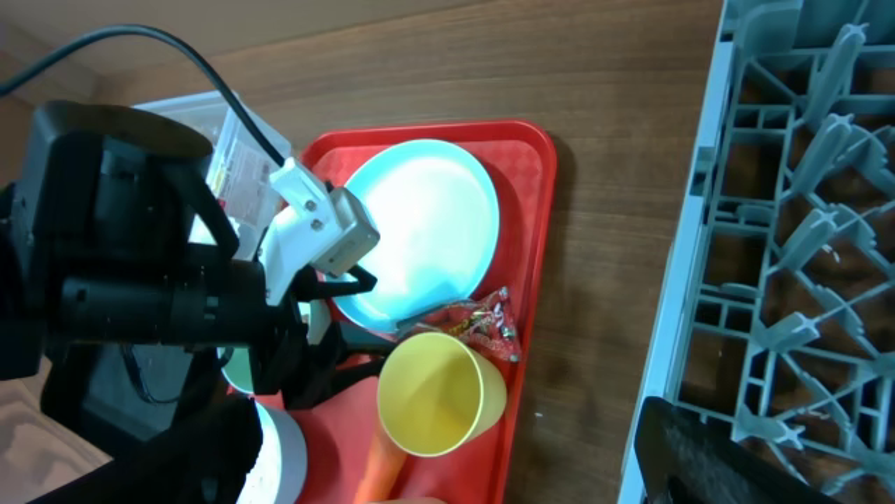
When the large grey pegged plastic rack @ <803, 49> is dragged toward the photo's centre, which side of it leads, left or right? -> left
Measured horizontally, which side edge of the photo is a longer distance from the large grey pegged plastic rack @ <803, 49>: right or left? -> left
